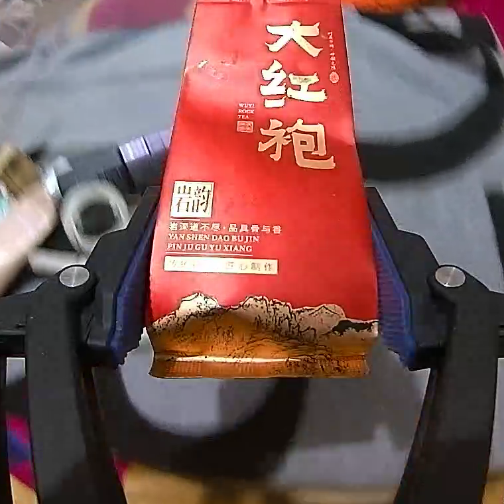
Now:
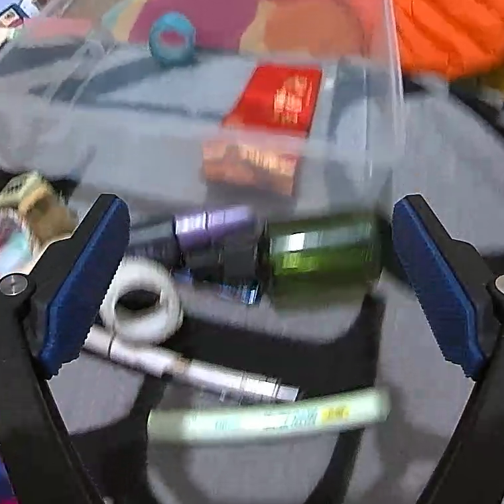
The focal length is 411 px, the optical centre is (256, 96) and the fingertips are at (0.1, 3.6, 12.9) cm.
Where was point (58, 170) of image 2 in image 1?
[30, 144]
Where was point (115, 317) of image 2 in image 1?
[79, 240]
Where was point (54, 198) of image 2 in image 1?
[25, 159]
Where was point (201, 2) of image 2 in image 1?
out of view
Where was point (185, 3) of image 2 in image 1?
out of view
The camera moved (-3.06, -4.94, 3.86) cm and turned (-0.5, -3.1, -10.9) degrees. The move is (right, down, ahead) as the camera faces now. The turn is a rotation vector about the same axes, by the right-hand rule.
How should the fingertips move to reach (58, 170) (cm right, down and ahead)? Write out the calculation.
In image 1: (30, 144)
Lens distortion: too large to triangulate
Depth ≈ 25.1 cm
Right of the camera ≈ -13.4 cm
Down from the camera ≈ 4.9 cm
From the fingertips = (right, down, depth) - fingertips = (-13.4, 4.9, 25.1) - (0.1, 3.6, 12.9) = (-13.5, 1.3, 12.2) cm
Is that point where the fingertips would close? no
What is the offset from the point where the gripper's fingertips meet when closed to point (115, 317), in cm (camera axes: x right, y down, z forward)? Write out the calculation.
In image 1: (79, 240)
Lens distortion: too large to triangulate
Depth ≈ 15.8 cm
Right of the camera ≈ -6.4 cm
Down from the camera ≈ 10.0 cm
From the fingertips = (right, down, depth) - fingertips = (-6.4, 10.0, 15.8) - (0.1, 3.6, 12.9) = (-6.5, 6.4, 2.9) cm
Is that point where the fingertips would close? no
